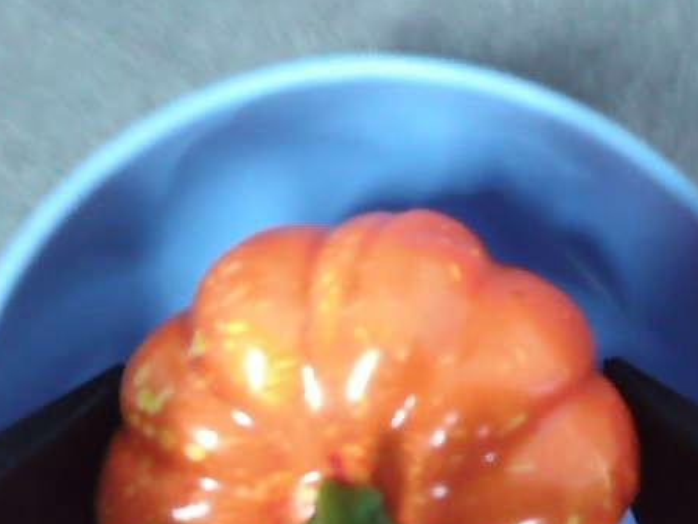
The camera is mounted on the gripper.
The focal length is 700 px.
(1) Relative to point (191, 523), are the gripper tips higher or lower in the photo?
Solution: The gripper tips are higher in the photo.
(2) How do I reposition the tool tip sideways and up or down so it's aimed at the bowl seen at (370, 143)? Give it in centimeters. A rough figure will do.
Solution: Go 0 centimetres to the left and 4 centimetres up.
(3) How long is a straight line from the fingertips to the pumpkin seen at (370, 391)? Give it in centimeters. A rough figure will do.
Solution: 4 centimetres, roughly.
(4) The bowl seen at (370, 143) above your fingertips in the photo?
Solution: Yes.
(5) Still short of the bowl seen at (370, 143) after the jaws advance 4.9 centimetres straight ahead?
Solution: No.
